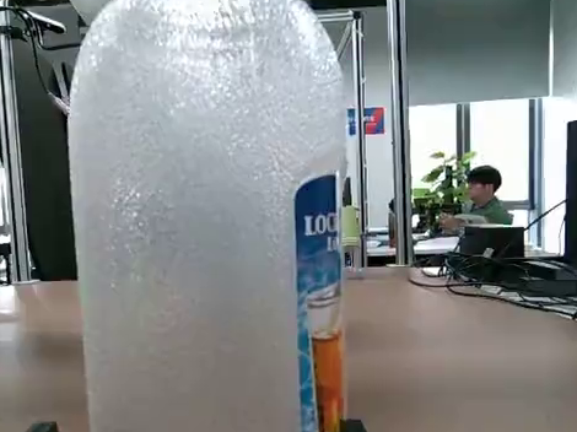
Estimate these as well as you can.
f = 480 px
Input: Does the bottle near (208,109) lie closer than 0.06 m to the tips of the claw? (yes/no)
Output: no
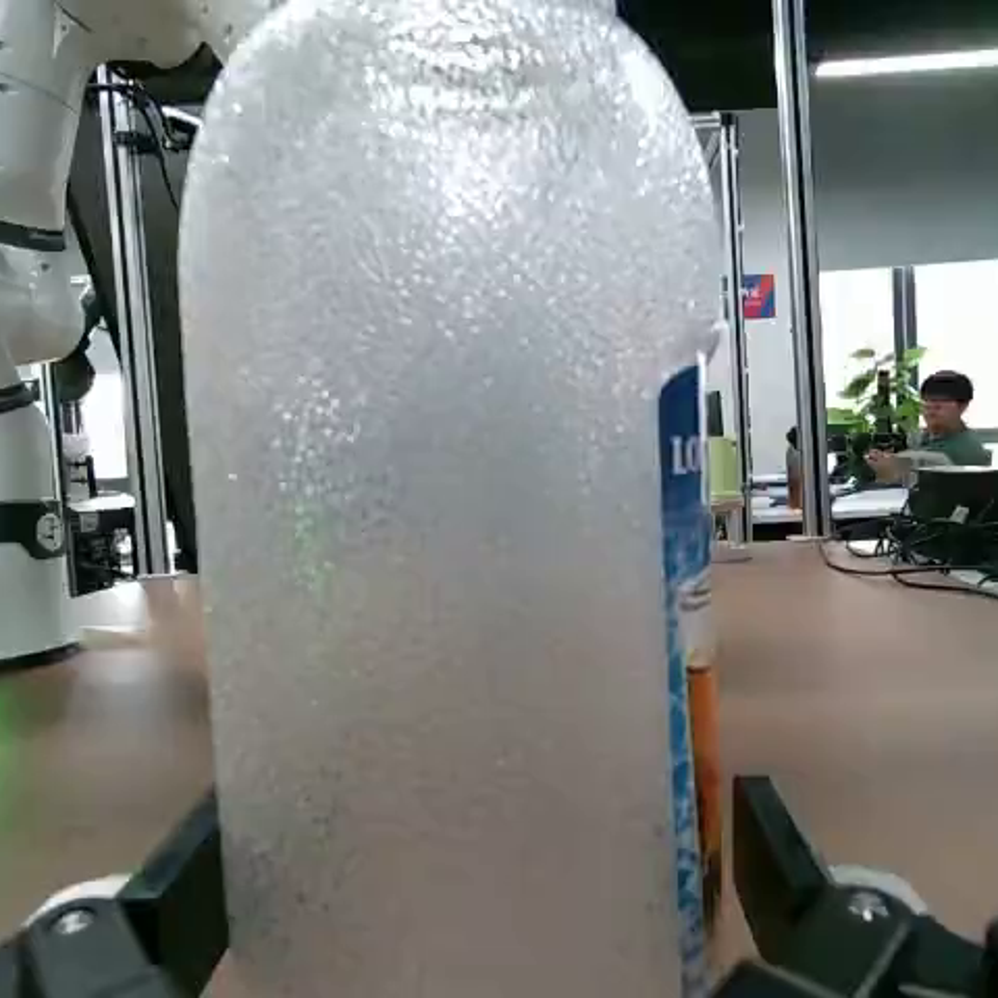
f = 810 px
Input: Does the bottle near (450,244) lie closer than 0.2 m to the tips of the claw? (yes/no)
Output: yes
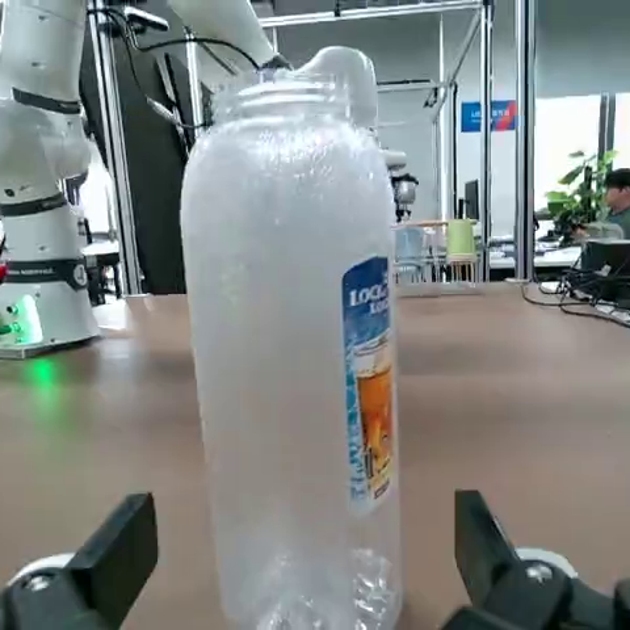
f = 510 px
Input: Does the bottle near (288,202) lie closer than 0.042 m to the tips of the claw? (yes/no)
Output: no
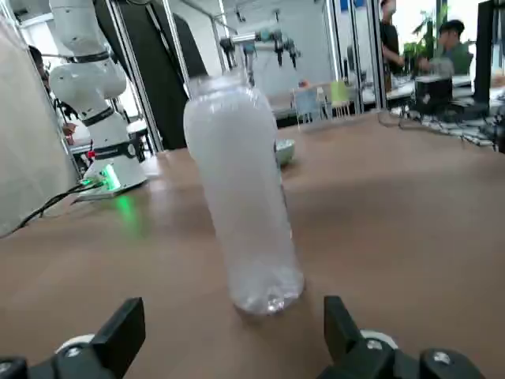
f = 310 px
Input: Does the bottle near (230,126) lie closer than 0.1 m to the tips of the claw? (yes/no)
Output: no
